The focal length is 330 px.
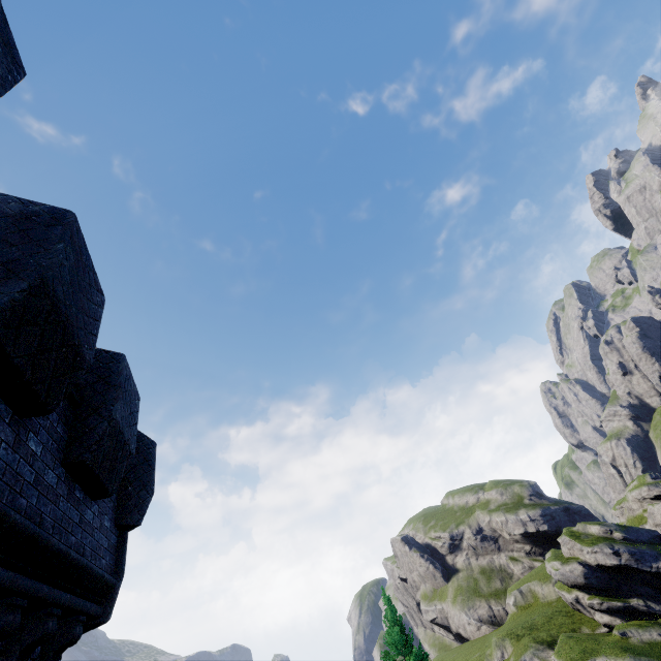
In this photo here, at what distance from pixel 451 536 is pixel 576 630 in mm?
31333

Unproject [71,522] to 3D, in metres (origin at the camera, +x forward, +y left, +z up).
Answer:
(4.34, 3.40, -2.52)

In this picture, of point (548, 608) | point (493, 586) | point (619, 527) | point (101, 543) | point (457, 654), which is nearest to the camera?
point (101, 543)

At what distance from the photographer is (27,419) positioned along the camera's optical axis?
348 cm

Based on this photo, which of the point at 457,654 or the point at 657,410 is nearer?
the point at 457,654

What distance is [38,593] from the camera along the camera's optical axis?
3.61m

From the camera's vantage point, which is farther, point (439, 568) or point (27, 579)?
point (439, 568)

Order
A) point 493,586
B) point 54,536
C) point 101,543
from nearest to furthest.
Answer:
point 54,536
point 101,543
point 493,586

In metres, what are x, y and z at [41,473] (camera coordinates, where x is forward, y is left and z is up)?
(3.69, 3.22, -1.60)

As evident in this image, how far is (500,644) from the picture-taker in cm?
4569

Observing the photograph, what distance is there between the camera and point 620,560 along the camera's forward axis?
39.2 metres

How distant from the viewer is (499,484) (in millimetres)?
76188

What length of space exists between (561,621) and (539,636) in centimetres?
369

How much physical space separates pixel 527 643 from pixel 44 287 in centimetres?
6377

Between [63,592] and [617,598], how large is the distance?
5877 centimetres

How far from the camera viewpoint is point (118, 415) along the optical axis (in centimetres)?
482

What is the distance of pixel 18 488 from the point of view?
324 centimetres

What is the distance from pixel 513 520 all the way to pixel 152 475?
7757 centimetres

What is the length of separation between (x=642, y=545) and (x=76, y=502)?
5927 cm

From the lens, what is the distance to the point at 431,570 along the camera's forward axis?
69.7 m

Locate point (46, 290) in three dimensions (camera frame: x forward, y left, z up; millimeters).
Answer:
(3016, 2587, 363)

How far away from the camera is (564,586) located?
44.2 m

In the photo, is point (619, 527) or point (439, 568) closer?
point (619, 527)
